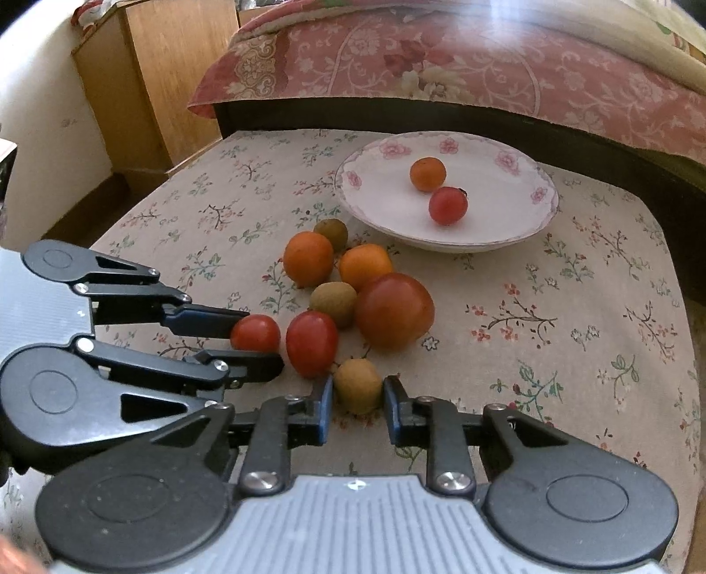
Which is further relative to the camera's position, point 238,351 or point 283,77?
point 283,77

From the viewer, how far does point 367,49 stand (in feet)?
0.993

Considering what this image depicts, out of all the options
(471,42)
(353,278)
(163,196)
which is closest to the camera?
(353,278)

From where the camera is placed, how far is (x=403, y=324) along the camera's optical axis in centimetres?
16.6

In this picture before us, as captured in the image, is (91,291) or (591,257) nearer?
(91,291)

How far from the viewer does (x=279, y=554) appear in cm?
3.9

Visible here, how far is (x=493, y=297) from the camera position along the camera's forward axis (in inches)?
8.00

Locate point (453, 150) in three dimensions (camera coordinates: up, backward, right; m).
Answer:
(0.159, -0.297, 0.099)

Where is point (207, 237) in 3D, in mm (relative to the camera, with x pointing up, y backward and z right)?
(64, -278, -137)

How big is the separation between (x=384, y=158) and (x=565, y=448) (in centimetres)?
29.5

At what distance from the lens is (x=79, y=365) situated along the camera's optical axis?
8.5 cm

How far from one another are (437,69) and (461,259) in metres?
0.236

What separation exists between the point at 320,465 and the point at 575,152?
376mm

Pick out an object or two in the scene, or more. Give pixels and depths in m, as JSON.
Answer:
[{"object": "small brown fruit", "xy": [357, 385], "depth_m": 0.138}, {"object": "pink patterned cover", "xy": [441, 66], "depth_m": 0.282}, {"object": "orange fruit", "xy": [426, 174], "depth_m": 0.260}, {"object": "wooden cabinet", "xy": [146, 84], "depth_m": 0.537}, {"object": "red tomato", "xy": [448, 205], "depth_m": 0.228}, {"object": "plate", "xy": [547, 207], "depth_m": 0.210}]

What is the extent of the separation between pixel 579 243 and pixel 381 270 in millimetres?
173

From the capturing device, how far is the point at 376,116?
14.02 inches

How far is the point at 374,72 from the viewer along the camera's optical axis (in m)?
0.318

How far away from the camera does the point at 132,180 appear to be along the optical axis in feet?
2.880
